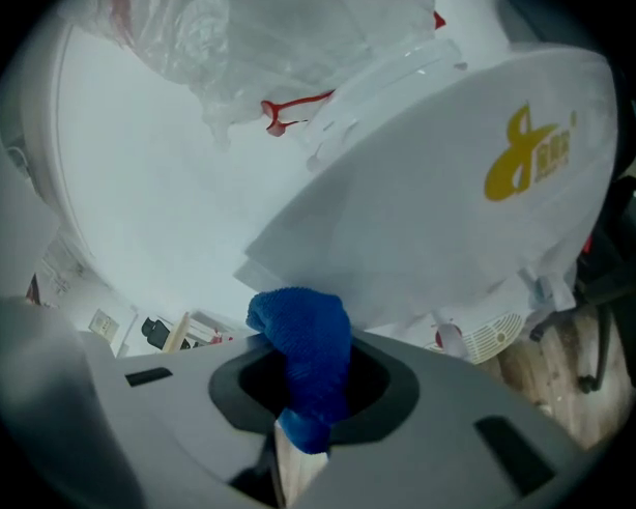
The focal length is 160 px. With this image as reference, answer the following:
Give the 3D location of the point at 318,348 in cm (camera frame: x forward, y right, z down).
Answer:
(6.8, 0.0, 4.4)

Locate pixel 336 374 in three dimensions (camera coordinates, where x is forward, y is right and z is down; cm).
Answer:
(6.5, 0.9, 5.8)

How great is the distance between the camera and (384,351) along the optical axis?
0.225 ft

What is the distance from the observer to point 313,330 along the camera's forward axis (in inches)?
2.77

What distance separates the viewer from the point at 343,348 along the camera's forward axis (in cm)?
7.2

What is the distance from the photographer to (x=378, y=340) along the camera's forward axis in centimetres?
7.9

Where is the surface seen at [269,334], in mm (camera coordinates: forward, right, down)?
(74, -25, 41)

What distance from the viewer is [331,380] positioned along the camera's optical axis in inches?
2.49

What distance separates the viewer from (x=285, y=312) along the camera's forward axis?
0.07 m

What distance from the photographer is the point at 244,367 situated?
2.21 inches

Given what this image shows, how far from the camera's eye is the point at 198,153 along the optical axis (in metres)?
0.23

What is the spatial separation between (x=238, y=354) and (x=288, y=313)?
3.3 cm

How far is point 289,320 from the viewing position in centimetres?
7.2
